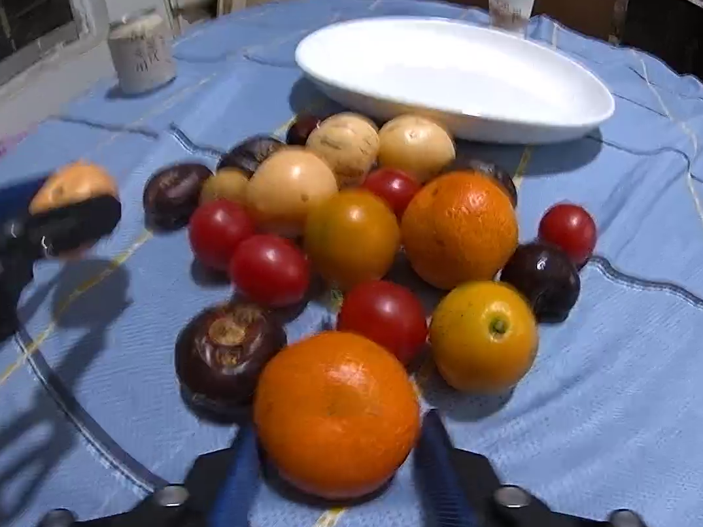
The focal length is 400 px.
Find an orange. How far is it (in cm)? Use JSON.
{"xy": [335, 405], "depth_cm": 9.5}
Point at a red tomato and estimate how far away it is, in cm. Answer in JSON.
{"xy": [379, 310], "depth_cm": 12.8}
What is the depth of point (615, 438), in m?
0.114
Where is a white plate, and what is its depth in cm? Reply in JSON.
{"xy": [499, 86], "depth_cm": 28.4}
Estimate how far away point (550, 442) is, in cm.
11.7
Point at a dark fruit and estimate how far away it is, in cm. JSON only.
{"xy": [539, 269], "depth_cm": 13.7}
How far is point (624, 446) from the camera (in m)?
0.112
